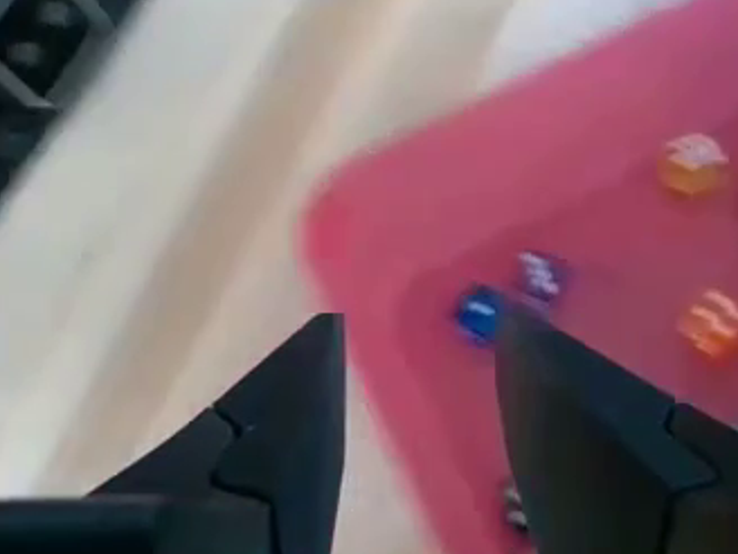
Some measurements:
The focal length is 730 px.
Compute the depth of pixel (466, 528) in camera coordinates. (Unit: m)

0.21

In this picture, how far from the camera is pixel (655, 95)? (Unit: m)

0.22

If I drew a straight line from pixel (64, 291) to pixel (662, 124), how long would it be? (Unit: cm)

21

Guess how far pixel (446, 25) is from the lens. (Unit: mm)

264

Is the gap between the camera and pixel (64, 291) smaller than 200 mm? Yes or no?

no

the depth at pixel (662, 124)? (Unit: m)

0.23

